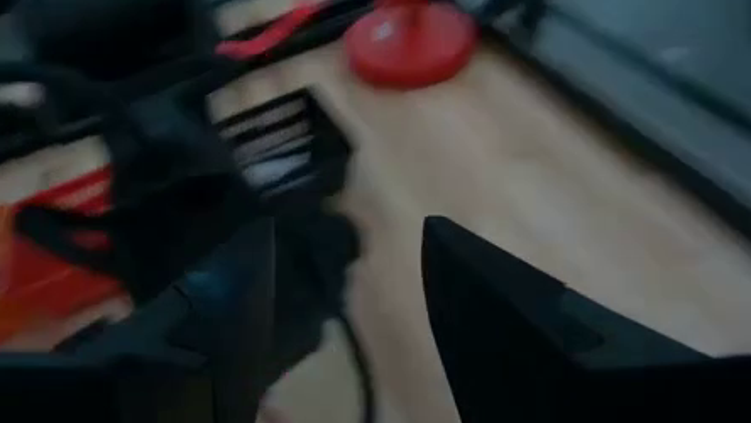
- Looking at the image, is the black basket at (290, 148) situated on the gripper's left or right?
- Should be left.
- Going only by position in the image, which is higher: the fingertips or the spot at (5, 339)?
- In the image, the fingertips appear higher than the spot at (5, 339).
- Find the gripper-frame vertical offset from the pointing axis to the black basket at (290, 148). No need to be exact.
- Go 6 inches down.
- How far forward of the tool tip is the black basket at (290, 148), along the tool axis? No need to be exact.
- The black basket at (290, 148) is 16 inches ahead.
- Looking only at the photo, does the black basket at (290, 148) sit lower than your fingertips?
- No.
